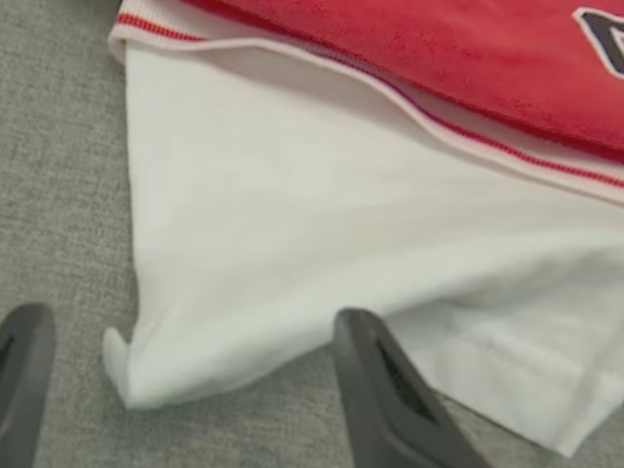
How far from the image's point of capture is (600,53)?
20.1 centimetres

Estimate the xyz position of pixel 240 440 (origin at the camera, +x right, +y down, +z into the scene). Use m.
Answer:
(-0.013, 0.039, 0.129)

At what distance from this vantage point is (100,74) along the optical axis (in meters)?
0.167

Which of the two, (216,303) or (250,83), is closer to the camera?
(216,303)

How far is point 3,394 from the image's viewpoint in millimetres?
78

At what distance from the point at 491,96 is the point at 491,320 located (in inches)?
2.05

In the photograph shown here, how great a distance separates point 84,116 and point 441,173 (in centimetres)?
8.2

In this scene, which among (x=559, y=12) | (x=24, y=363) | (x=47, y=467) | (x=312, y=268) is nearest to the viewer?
(x=24, y=363)

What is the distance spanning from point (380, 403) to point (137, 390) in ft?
0.143

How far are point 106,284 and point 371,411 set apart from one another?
69 mm

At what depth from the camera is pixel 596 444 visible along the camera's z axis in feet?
0.503

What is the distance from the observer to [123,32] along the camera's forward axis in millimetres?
161

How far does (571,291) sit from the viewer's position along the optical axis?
15.1 cm

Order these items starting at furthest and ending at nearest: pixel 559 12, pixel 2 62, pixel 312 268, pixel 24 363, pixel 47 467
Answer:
pixel 559 12
pixel 2 62
pixel 312 268
pixel 47 467
pixel 24 363

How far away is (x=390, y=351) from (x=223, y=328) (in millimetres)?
34

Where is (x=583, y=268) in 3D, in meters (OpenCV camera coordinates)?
(0.051, 0.007, 0.148)

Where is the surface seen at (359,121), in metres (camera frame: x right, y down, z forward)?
(0.010, -0.026, 0.173)

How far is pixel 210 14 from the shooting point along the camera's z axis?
172 millimetres

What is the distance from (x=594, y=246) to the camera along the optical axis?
14.6 centimetres

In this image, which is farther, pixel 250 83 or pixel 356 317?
pixel 250 83

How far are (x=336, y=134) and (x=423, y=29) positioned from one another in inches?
1.14

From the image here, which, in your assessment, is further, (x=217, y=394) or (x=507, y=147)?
(x=507, y=147)

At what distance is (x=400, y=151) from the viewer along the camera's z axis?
0.170 meters
